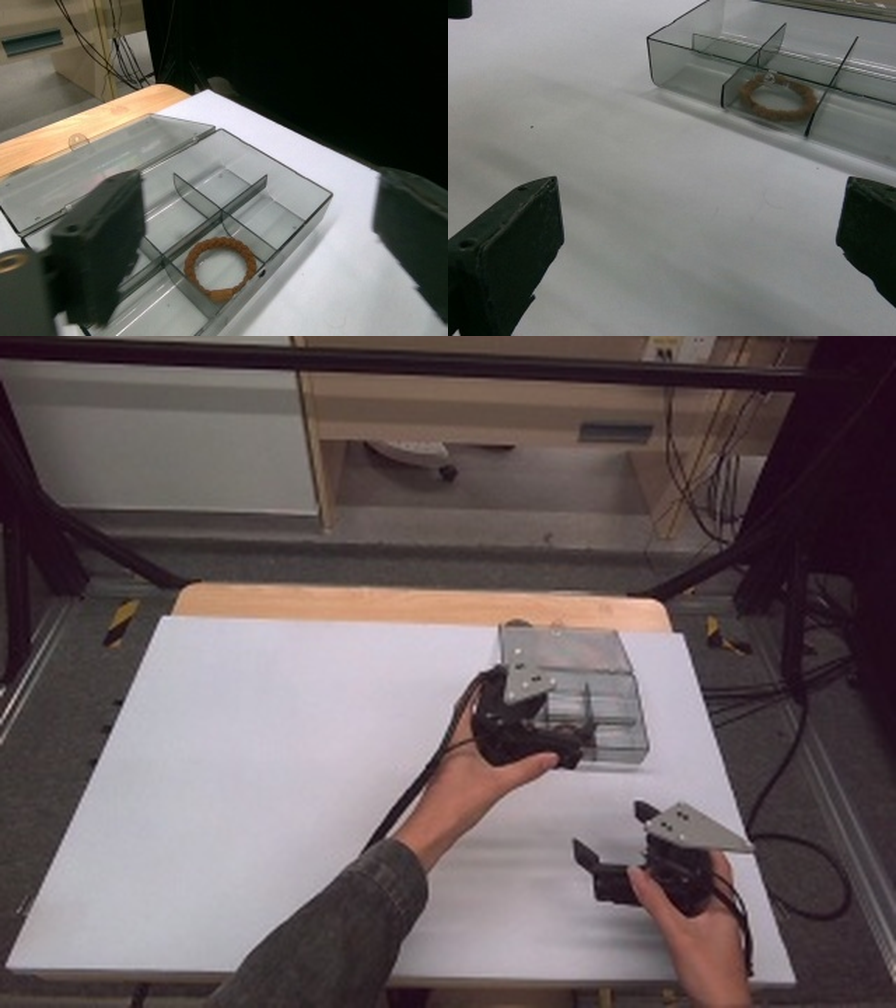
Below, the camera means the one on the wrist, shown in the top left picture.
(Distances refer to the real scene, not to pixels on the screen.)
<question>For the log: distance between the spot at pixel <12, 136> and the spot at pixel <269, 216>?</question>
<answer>55.3in</answer>
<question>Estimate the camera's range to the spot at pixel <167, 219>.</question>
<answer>10.1in</answer>
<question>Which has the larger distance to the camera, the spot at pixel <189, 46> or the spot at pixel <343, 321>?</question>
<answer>the spot at pixel <189, 46></answer>
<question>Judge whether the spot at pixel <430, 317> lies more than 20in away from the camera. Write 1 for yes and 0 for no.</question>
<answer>0</answer>
